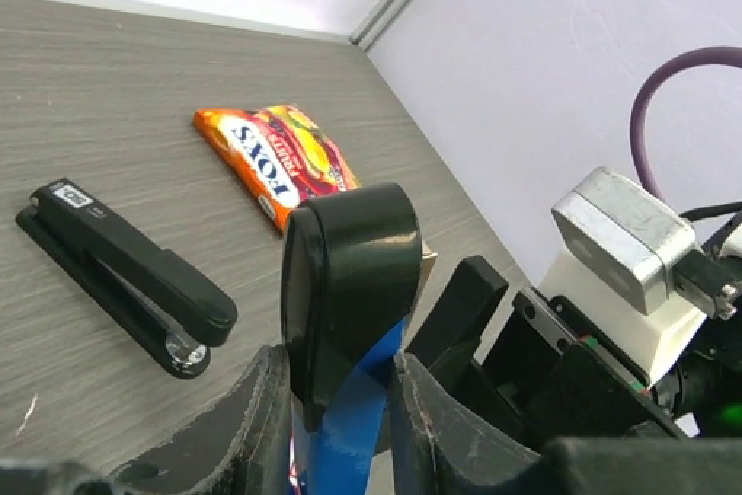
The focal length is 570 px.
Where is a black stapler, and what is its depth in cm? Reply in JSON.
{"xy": [166, 305], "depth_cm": 34.6}
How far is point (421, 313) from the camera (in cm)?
60.1
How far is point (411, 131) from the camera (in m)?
0.83
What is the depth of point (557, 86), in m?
0.78
